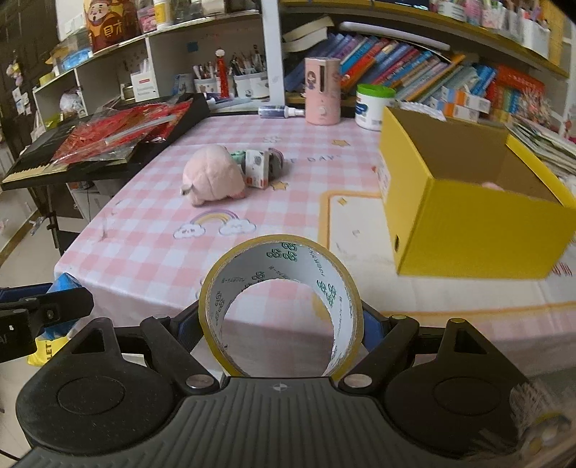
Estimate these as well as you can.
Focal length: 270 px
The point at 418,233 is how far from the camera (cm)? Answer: Looks like 21.9 cm.
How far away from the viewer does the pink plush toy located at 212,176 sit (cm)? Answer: Maybe 32.5 cm.
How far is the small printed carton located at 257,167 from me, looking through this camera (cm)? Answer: 37.3 cm, roughly.
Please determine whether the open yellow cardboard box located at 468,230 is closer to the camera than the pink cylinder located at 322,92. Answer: yes
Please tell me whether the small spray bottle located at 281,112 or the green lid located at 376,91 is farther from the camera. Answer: The small spray bottle, by depth.
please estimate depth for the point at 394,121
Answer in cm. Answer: I'd say 28.5 cm.
